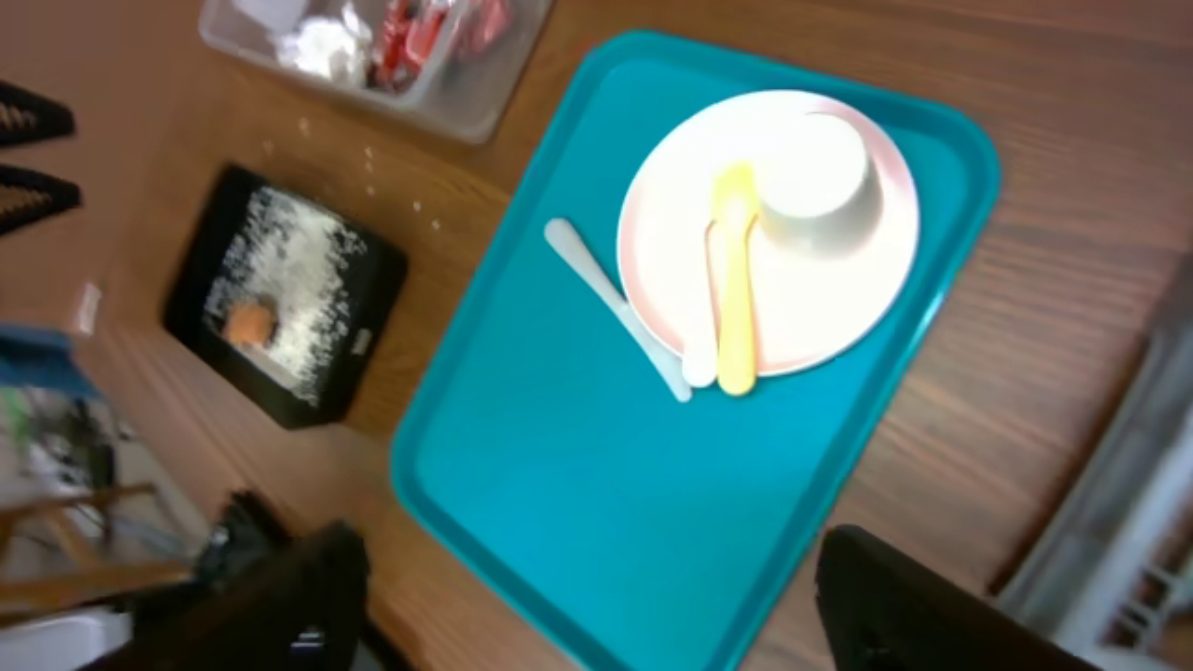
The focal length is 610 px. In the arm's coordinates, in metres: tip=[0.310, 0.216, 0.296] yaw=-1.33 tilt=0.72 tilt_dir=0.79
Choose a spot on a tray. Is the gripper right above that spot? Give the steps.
Tray: pixel (630, 504)
Where the gripper would land: (799, 469)
Error right in the picture ≈ -0.109 m
Error up in the picture ≈ -0.026 m
Picture right, in the arm's axes = (cos(yaw), sin(yaw)) = (cos(-1.33), sin(-1.33)) = (0.238, -0.971)
Picture up, in the arm's axes = (-sin(yaw), cos(yaw)) = (0.971, 0.238)
Move = error right × picture right + error up × picture up = -0.109 × (0.238, -0.971) + (-0.026) × (0.971, 0.238) = (-0.051, 0.100) m
Goal = tip + move = (0.310, 0.216) + (-0.051, 0.100) = (0.259, 0.316) m
Distance to move = √((-0.051)² + 0.100²) = 0.112 m
Lined up (within 0.02 m)? 0.112 ≥ 0.02, so no
